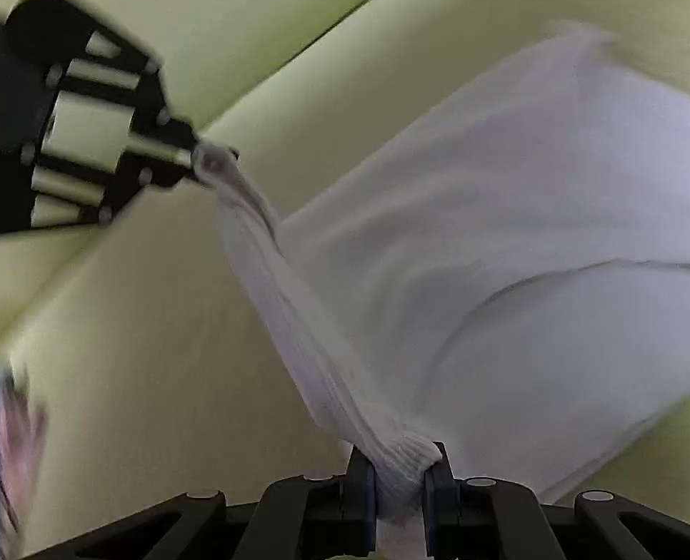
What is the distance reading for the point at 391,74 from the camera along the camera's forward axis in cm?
44.3

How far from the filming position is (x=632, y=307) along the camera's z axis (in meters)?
0.225

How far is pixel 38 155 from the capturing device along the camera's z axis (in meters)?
0.214

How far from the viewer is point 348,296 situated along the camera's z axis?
28.3 centimetres

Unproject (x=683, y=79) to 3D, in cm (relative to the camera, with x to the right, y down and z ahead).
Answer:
(21.7, -14.0, 27.9)

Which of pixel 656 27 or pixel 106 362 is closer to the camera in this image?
pixel 656 27

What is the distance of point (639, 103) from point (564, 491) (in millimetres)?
243

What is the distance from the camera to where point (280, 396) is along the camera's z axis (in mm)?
316

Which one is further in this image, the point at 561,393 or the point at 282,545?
the point at 561,393

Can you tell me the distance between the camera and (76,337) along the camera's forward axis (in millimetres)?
516

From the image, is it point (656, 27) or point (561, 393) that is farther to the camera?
point (656, 27)

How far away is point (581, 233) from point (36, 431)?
0.518m

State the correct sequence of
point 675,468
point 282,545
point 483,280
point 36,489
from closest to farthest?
point 282,545
point 675,468
point 483,280
point 36,489

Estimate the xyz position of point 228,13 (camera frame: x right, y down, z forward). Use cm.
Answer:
(-12.3, -27.3, 48.3)

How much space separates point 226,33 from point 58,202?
34.6 centimetres

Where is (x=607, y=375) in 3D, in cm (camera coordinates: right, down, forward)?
(11.8, 4.2, 21.5)

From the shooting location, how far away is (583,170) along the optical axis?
0.922 ft

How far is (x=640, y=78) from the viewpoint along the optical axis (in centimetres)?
29.7

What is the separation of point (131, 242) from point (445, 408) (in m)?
0.439

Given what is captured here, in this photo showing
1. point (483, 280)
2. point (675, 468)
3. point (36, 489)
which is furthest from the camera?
point (36, 489)

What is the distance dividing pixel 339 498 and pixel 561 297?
0.585 feet

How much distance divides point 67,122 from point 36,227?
0.319 meters

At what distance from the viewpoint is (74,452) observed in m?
0.415
